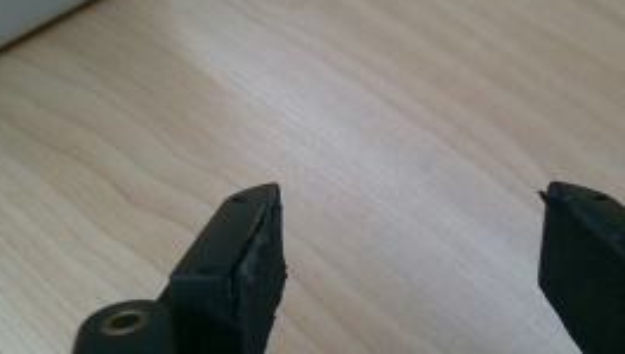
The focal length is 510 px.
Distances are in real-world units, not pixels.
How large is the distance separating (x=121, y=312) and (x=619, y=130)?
0.726ft

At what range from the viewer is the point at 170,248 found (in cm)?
21.0

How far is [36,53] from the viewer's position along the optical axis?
0.855ft

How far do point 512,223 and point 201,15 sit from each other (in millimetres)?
180

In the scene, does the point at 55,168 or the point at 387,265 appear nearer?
the point at 387,265

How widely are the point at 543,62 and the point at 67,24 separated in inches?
9.19

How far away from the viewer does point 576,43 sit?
0.239m

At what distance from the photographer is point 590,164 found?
0.688ft

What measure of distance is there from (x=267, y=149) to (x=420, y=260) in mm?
81

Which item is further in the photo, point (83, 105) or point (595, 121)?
point (83, 105)

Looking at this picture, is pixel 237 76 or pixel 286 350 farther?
pixel 237 76

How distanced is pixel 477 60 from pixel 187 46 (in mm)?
140

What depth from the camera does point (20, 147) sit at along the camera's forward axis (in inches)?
9.34

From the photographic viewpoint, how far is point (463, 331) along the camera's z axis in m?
0.185

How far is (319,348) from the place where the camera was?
7.40 inches

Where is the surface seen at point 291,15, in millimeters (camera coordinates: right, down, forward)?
(-10, -81, 260)

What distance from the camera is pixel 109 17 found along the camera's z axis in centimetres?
26.8

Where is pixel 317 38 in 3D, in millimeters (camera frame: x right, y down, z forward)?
(3, -67, 252)

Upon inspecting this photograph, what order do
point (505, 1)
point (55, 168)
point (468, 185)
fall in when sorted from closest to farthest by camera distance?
point (468, 185) < point (55, 168) < point (505, 1)

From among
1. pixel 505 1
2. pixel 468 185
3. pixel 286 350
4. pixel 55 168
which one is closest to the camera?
pixel 286 350

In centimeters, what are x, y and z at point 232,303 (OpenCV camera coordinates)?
(-1.0, 1.7, 7.0)

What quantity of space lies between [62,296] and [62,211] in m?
0.036

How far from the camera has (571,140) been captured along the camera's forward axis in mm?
216
